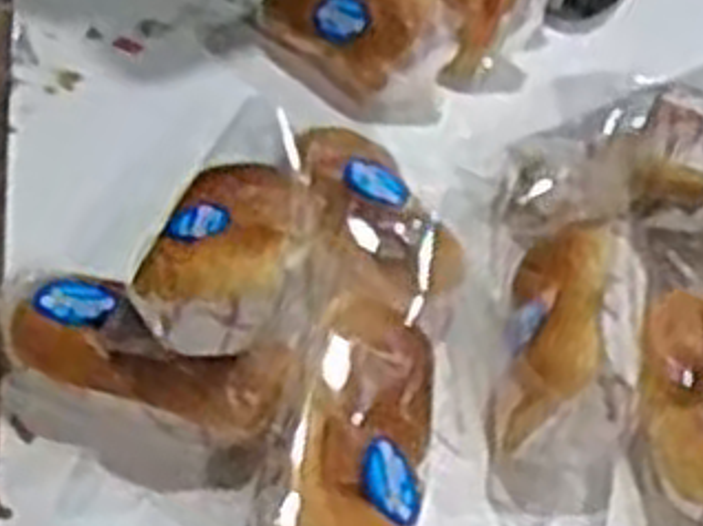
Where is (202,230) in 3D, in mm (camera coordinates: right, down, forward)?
(-69, -15, 712)

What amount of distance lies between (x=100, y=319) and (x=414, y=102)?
0.997 feet

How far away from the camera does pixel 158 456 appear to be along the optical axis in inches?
28.22

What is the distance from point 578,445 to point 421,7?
0.337m

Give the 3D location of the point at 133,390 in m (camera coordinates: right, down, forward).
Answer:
(-0.101, 0.059, 0.714)

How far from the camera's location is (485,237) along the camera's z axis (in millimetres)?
872

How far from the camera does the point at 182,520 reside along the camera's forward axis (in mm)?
701

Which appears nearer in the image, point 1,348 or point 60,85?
point 1,348

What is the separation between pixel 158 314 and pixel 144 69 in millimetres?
332

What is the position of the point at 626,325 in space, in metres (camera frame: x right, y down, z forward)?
(0.128, 0.030, 0.747)

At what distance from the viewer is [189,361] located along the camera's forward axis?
2.323 ft

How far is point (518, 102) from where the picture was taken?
988 millimetres

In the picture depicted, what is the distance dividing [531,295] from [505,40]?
0.271 meters

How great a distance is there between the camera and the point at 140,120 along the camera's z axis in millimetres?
945

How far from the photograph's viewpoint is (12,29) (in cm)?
98.7

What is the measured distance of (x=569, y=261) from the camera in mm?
783

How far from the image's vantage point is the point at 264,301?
2.288ft

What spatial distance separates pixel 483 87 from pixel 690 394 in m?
0.323

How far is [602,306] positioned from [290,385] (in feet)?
0.504
